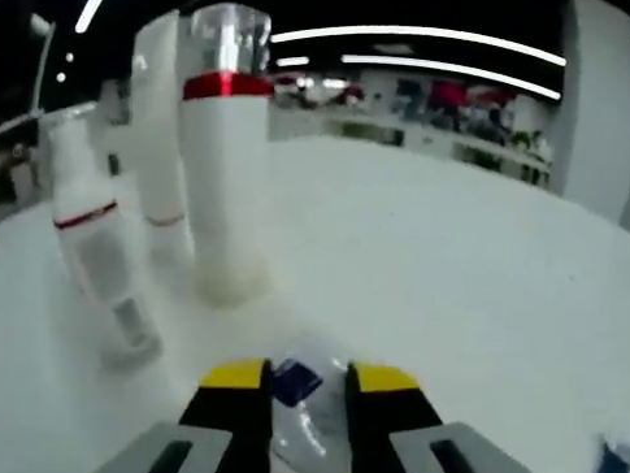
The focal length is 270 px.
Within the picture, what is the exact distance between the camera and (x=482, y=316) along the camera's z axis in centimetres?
17.6

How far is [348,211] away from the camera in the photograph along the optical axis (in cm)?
33.8

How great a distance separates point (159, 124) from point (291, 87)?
4891 mm

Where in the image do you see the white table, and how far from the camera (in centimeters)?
(485, 282), 21.6 centimeters

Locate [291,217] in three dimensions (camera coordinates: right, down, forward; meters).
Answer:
(-0.026, -0.021, 0.308)

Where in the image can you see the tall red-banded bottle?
[225, 152]

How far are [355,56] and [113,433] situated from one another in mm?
5263

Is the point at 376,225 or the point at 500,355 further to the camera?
the point at 376,225

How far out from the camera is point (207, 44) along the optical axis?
0.11 m

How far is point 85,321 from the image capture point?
137 mm

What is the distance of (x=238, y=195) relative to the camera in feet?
0.45

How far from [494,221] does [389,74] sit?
4.87 metres

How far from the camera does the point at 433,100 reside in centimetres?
397.1

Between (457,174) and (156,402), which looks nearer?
(156,402)

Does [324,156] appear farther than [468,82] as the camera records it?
No

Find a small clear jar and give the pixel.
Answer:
(305, 432)

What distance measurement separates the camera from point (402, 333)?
163 mm

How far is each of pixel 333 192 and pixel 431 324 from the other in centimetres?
26.5

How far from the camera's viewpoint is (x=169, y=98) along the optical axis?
0.14 meters

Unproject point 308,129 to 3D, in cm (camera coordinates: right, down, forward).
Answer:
(-6.2, -104.9, 255.8)
